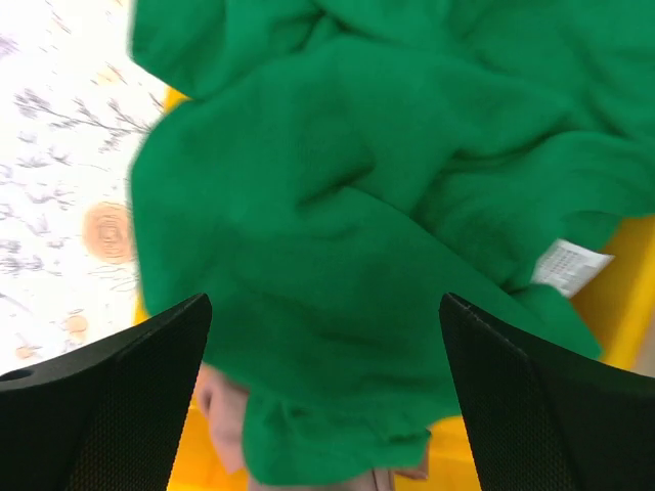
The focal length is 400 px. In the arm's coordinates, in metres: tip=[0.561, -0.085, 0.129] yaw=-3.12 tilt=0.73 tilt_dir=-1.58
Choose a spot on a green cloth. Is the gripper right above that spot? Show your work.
Green cloth: pixel (369, 159)
Going straight down, the gripper lands at: (323, 296)
Error right in the image ~ 0.017 m
Error up in the image ~ 0.053 m
Image right, in the arm's axes = (cos(yaw), sin(yaw)) = (cos(-3.12), sin(-3.12)) = (-1.000, -0.022)
Image up, in the arm's axes = (-sin(yaw), cos(yaw)) = (0.022, -1.000)
Move = error right * image right + error up * image up = 0.017 * (-1.000, -0.022) + 0.053 * (0.022, -1.000) = (-0.016, -0.053) m
New position = tip + move = (0.561, -0.085) + (-0.016, -0.053) = (0.545, -0.138) m
Length of the move = sqrt((-0.016)**2 + (-0.053)**2) = 0.055 m
Lined up (within 0.02 m)? 0.055 >= 0.02, so no
